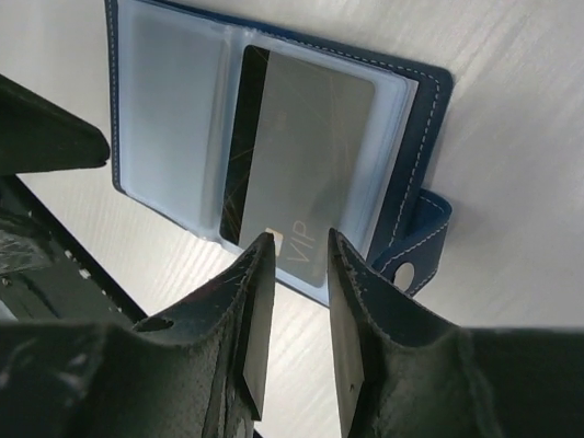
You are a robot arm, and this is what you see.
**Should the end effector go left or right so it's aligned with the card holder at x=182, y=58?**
left

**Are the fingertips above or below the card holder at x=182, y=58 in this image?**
below

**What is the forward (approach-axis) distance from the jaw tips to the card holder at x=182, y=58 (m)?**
0.07

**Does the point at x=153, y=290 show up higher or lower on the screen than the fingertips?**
lower

